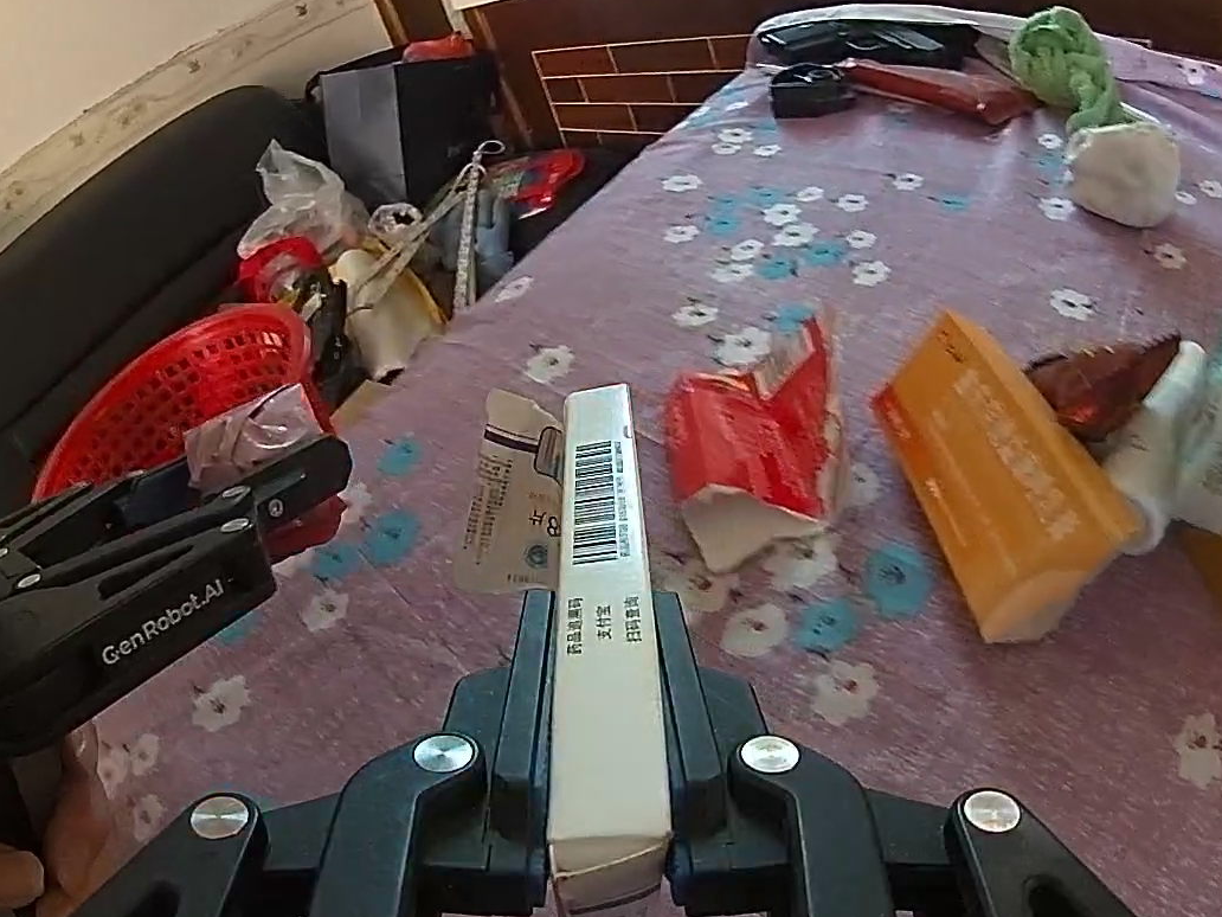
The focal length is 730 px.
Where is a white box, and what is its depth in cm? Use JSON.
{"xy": [606, 832], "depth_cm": 6.9}
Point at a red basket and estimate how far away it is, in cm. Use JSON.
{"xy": [232, 357], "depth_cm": 44.2}
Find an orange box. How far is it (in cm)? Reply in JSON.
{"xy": [1028, 517], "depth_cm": 17.4}
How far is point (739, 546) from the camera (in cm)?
23.6
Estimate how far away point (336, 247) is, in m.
1.082
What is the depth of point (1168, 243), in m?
0.280
